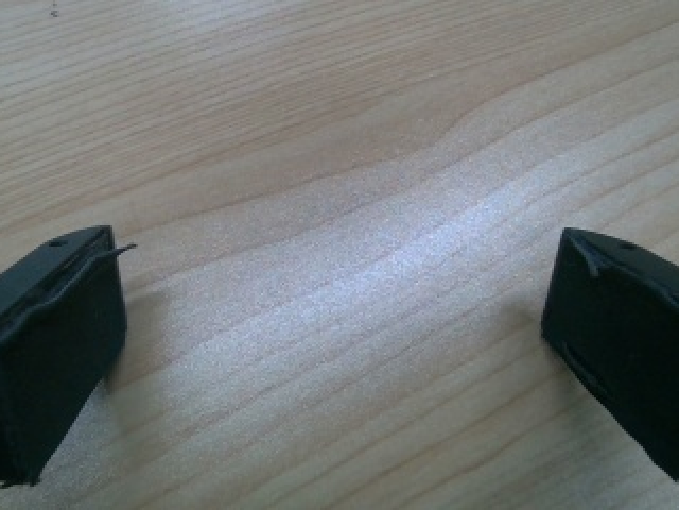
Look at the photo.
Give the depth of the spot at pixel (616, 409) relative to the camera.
about 7.8 cm

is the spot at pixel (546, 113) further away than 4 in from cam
yep

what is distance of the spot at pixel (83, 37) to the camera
about 12.5 cm

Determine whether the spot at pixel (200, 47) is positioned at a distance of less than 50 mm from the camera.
nope

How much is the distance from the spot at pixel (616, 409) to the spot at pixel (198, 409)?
about 7.4 cm

